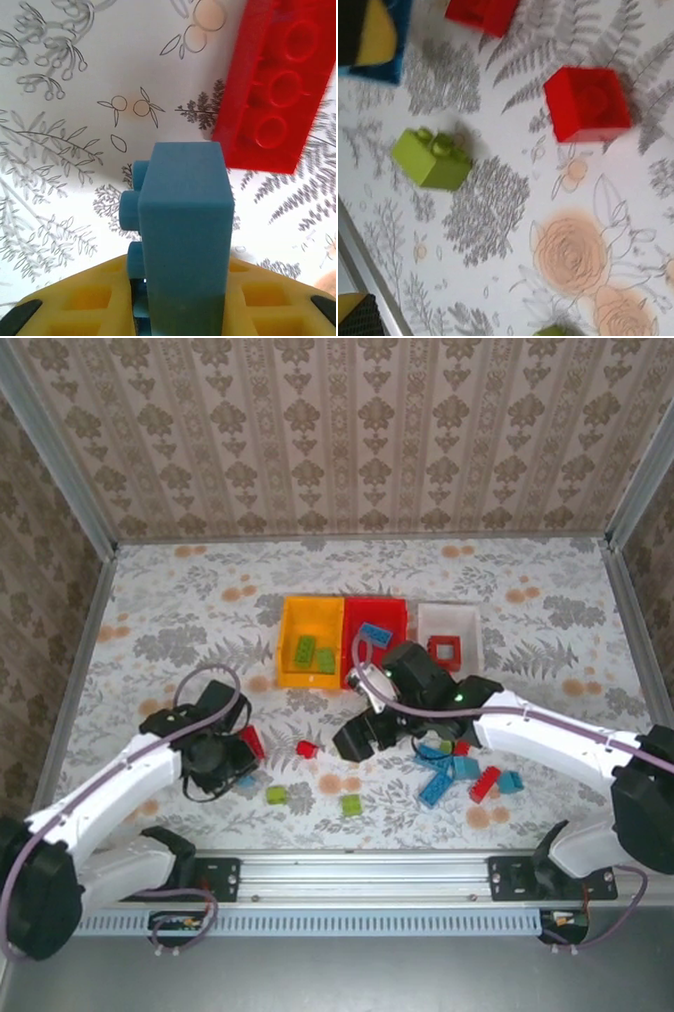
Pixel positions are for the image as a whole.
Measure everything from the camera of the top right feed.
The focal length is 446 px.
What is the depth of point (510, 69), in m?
0.26
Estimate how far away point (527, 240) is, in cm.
23.8
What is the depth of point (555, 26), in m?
0.25
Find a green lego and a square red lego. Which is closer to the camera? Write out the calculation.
Green lego: pixel (429, 158), depth ≈ 23.9 cm
Square red lego: pixel (590, 103), depth ≈ 20.4 cm
Depths: 20.4 < 23.9
Closer to the camera: square red lego
